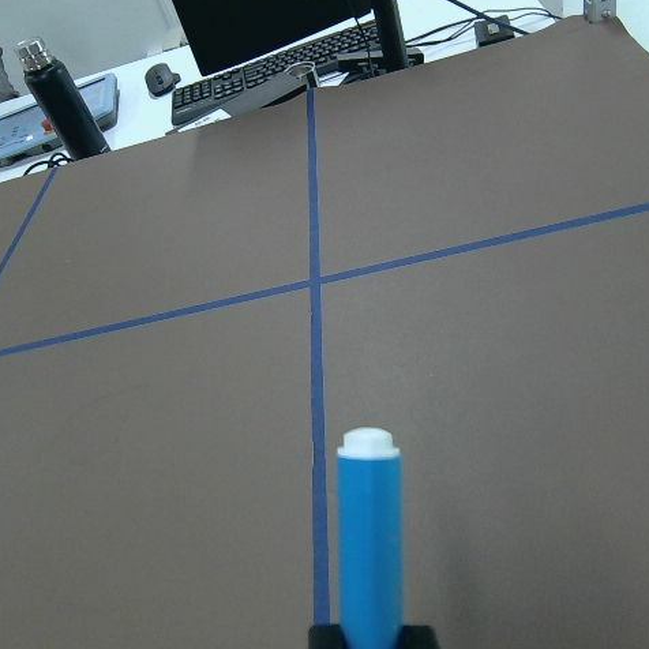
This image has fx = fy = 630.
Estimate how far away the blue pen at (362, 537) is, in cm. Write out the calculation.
True span ≈ 2.1 cm
Edge pixels: (339, 538), (402, 537)
Span in pixels = √((402 − 339)² + (538 − 537)²) = 63 px
Distance from the camera = focal length × true span ÷ span in pixels = 630 × 2.1 ÷ 63 = 21.0 cm
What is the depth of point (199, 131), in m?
0.936
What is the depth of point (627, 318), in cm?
48.1
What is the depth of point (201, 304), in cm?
62.6
